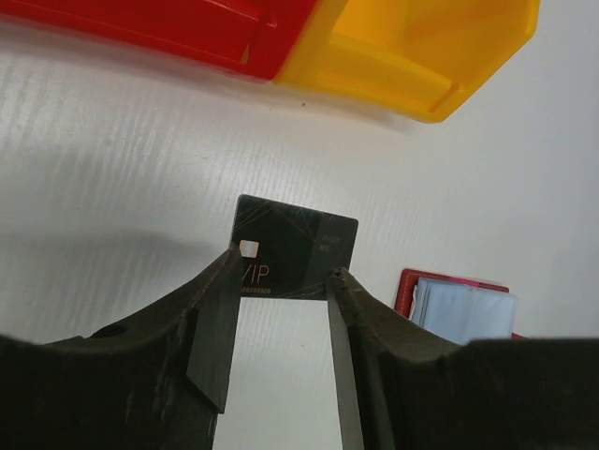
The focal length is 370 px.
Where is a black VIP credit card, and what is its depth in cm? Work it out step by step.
Location: (290, 244)
Endpoints: (280, 297), (299, 207)
Size in the image = sqrt((299 - 280)^2 + (297 - 207)^2) = 92 px
Physical size: about 5.2 cm
Depth = focal length * physical size / size in the image = 370 * 5.2 / 92 = 20.9 cm
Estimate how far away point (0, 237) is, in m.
0.135
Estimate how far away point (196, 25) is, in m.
0.128
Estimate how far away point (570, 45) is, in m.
0.374
